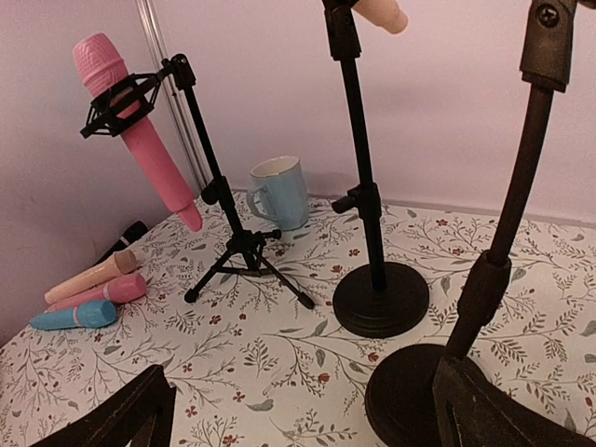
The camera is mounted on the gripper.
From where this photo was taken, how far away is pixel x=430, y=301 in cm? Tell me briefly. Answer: About 33.1cm from the camera.
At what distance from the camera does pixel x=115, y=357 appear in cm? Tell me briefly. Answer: Pixel x=115, y=357 sits about 36.0cm away.
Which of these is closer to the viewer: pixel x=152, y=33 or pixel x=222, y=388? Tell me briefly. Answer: Should be pixel x=222, y=388.
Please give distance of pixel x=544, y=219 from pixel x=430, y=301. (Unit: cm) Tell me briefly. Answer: They're about 26.8cm apart.
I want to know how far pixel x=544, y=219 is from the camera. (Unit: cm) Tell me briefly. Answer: Looks like 40.1cm.
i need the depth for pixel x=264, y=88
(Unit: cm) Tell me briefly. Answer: Its depth is about 60.4cm.
